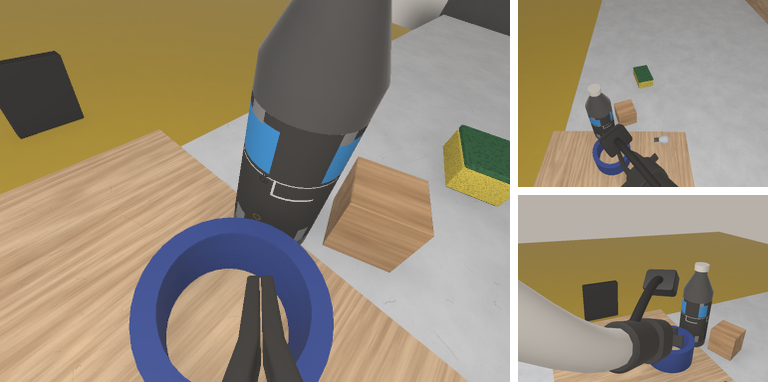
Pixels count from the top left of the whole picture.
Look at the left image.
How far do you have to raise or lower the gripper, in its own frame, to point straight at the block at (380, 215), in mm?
Roughly 4 millimetres up.

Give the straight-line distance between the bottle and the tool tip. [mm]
My estimate: 81 millimetres.

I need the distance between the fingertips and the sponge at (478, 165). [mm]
roughly 276 millimetres

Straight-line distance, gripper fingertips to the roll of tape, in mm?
Around 62 millimetres, I'd say.

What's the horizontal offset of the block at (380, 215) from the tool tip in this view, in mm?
Just about 79 millimetres to the right.

